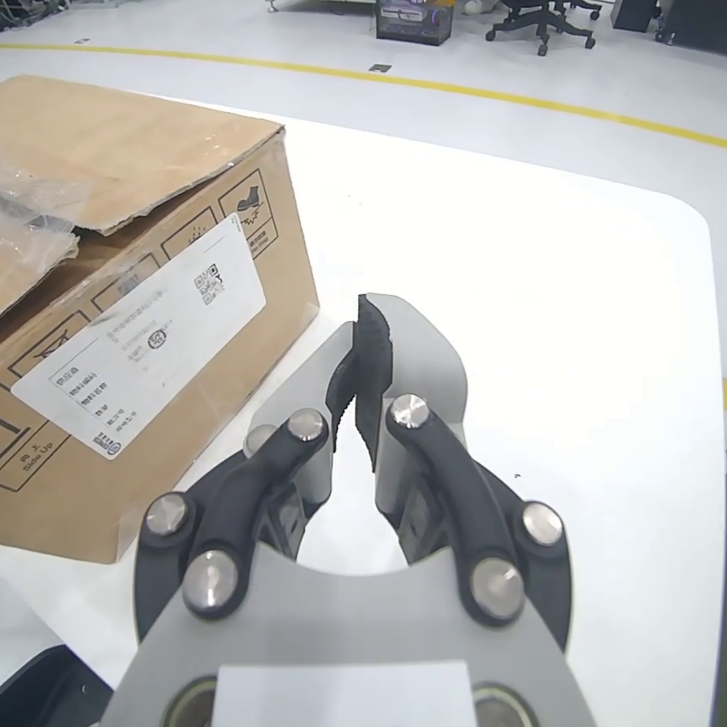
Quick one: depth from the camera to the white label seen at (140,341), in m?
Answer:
0.185 metres
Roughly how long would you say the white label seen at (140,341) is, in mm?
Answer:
127 millimetres
